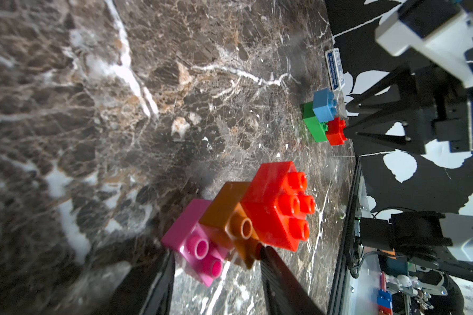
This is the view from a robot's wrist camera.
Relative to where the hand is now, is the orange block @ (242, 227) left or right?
Should be right.
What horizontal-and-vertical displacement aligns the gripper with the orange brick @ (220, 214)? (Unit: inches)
Move 0.1 in right and 0.8 in up to align with the orange brick @ (220, 214).
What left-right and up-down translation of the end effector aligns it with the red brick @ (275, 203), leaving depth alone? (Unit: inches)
I'd say 1.2 in right and 1.2 in up.
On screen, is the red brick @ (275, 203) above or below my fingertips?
In the image, the red brick @ (275, 203) is above the fingertips.
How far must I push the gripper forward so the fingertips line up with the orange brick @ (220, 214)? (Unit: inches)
Approximately 0.2 in.
